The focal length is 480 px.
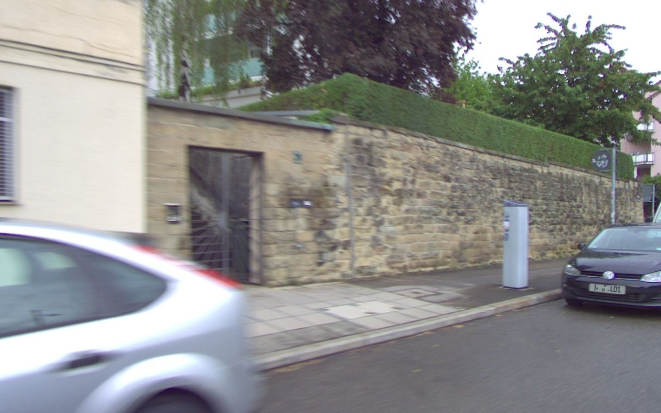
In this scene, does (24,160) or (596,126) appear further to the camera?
(596,126)

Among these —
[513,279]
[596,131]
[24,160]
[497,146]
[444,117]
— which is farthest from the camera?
[596,131]

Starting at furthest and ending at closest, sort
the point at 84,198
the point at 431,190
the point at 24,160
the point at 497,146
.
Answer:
the point at 497,146 → the point at 431,190 → the point at 84,198 → the point at 24,160

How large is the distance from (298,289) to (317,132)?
2.97 meters

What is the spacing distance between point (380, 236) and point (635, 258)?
453 centimetres

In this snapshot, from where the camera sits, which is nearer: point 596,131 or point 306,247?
point 306,247

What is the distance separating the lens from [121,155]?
6626 millimetres

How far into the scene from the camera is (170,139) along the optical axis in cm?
731

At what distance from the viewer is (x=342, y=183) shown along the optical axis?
9.77 metres

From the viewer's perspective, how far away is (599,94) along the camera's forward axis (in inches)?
828

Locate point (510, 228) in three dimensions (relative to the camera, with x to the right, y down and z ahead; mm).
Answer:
(3525, 424, 9669)

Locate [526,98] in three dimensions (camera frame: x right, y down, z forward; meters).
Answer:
(9.14, -4.86, 23.23)

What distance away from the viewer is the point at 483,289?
9.28 m

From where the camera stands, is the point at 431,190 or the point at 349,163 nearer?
the point at 349,163

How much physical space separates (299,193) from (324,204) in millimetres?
657

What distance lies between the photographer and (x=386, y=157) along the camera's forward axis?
1083 cm

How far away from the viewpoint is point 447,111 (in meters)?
13.0

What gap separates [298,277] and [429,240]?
13.2ft

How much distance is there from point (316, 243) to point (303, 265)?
1.68 feet

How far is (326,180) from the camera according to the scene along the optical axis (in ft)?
31.1

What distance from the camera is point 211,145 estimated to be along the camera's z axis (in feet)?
25.7

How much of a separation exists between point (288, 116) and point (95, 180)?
5.10 meters

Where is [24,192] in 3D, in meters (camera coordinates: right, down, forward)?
(-3.81, -0.16, 5.80)
